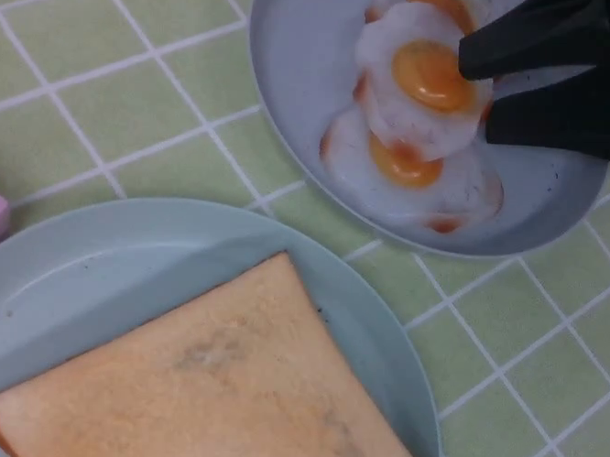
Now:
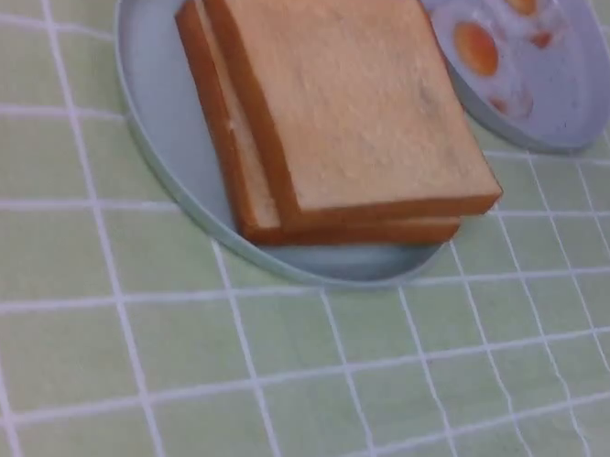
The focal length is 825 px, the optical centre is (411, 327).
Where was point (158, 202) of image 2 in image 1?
out of view
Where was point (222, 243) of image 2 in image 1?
out of view
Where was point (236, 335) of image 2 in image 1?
out of view
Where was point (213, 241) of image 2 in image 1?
out of view
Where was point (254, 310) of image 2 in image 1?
out of view
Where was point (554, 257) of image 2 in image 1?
[588, 383]
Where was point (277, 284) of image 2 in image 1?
out of view
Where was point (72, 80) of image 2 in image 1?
out of view
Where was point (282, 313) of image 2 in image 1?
out of view
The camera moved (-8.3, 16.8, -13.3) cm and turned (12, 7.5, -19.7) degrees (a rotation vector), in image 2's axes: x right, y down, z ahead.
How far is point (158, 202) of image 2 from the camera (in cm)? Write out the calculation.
Same point in image 1: out of view, so can't triangulate
Estimated depth ≈ 34.7 cm
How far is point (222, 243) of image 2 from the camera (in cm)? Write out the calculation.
Same point in image 1: out of view, so can't triangulate
Estimated depth ≈ 35.9 cm
